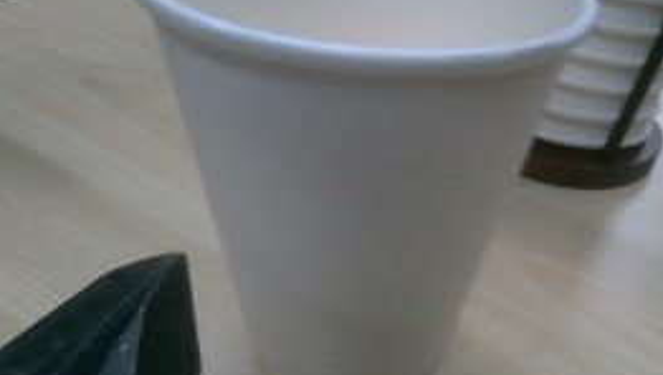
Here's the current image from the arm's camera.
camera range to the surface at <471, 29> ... 14 centimetres
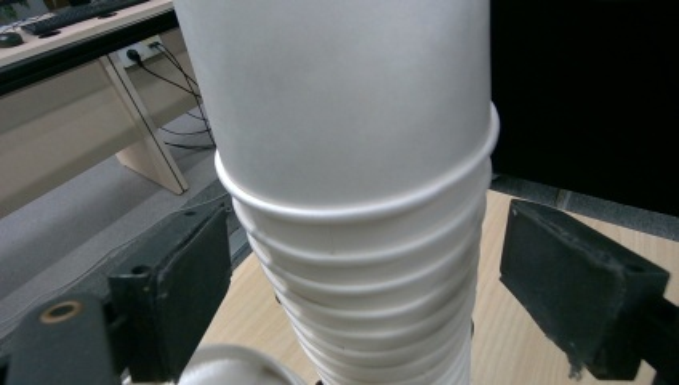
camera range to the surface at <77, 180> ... 187 centimetres
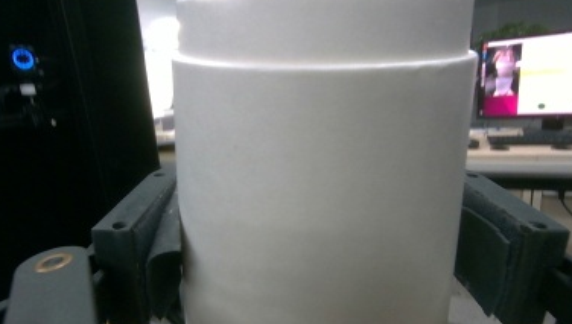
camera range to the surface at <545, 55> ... 144 centimetres
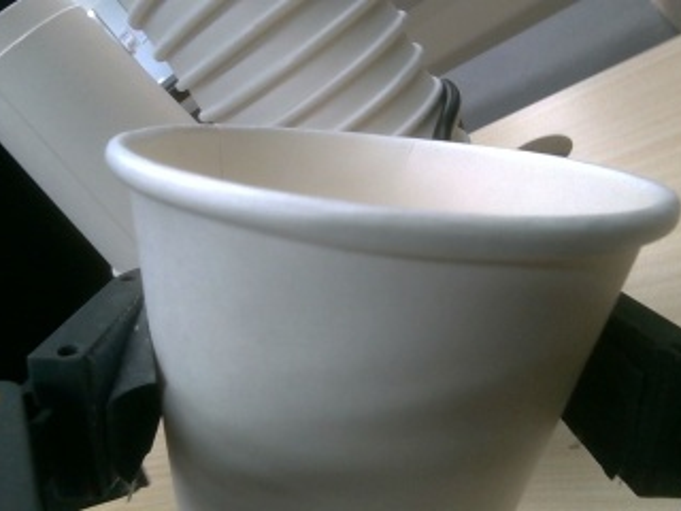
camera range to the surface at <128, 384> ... 6 centimetres
